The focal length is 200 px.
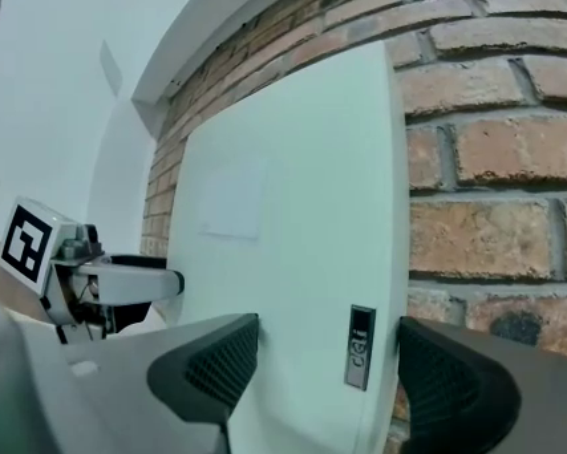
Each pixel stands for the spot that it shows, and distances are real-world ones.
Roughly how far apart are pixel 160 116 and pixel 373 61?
0.871 meters

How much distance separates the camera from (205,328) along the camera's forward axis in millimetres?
73

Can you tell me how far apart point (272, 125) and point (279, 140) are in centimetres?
1.3

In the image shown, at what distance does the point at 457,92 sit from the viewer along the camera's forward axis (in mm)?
94

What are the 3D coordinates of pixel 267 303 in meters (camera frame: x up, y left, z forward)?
(-0.040, 0.009, 0.103)

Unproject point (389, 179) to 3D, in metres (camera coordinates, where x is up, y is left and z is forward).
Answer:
(0.019, -0.041, 0.070)

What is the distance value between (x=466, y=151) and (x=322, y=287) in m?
0.127

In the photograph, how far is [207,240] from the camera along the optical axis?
5.34 inches

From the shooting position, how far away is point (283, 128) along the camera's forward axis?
10.6 cm

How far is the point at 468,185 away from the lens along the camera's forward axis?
0.299 ft

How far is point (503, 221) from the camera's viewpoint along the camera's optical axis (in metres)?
0.075

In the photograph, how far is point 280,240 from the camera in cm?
10.0

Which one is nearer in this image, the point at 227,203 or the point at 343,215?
the point at 343,215

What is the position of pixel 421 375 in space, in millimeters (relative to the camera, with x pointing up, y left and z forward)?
(-57, -49, 54)

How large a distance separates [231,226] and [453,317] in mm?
149

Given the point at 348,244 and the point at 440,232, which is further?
the point at 440,232

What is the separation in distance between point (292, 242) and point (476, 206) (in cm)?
11.4

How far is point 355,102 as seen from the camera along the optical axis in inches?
3.29

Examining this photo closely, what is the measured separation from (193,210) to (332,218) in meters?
0.113

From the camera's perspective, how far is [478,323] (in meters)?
0.079

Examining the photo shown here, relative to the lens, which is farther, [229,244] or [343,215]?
[229,244]
